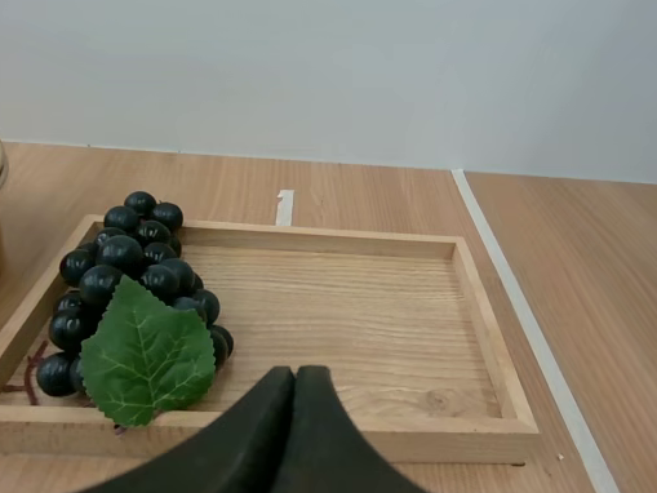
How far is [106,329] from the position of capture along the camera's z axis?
212mm

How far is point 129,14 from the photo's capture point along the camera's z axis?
1.344ft

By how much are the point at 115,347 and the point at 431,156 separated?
14.02 inches

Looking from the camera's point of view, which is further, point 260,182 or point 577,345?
point 260,182

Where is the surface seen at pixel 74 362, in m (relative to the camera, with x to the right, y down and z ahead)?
(-0.111, 0.051, 0.223)

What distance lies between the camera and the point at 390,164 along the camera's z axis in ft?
1.60

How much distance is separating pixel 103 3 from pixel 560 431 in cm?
44.3

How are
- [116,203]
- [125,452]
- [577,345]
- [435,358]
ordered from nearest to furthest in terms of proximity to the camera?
[125,452] < [435,358] < [577,345] < [116,203]

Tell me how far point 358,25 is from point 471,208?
18.2 cm

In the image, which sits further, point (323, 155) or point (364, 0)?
point (323, 155)

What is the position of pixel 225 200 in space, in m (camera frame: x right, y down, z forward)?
(-0.084, -0.038, 0.417)

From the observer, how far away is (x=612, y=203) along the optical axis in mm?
461

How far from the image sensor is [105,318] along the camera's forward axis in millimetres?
214

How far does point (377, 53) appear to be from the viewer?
428 mm

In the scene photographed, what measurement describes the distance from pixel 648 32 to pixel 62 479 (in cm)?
52.5

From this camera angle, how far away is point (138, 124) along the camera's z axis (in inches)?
18.30

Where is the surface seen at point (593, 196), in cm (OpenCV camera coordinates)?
(25.5, -4.8, 46.8)

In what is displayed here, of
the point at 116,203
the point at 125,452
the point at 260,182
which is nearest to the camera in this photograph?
the point at 125,452

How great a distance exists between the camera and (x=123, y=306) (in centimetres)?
21.8

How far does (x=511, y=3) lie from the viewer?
1.325 feet

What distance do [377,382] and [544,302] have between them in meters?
0.15

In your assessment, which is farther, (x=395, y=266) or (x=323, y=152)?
(x=323, y=152)

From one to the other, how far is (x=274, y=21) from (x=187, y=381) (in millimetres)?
310
